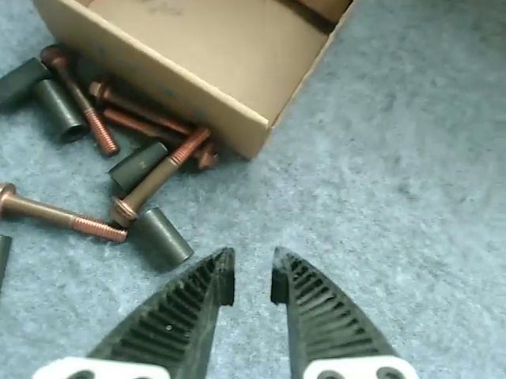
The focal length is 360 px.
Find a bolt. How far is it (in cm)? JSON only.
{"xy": [55, 57], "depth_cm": 21.2}
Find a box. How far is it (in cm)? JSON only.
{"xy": [225, 63], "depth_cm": 24.7}
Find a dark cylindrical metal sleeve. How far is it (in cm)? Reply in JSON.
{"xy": [71, 128], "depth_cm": 20.1}
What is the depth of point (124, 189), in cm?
20.1
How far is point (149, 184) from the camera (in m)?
0.202
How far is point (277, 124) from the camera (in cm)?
24.4
